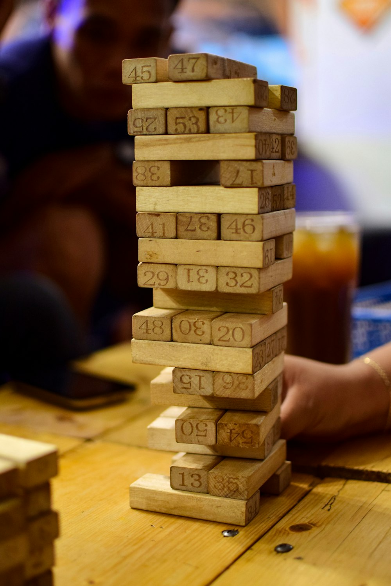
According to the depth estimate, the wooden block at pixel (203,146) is 54 cm from the camera.
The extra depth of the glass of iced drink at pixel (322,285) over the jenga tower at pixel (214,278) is 27 cm.
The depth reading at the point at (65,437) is 69 cm.
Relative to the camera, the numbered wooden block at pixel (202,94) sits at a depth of 53 cm.
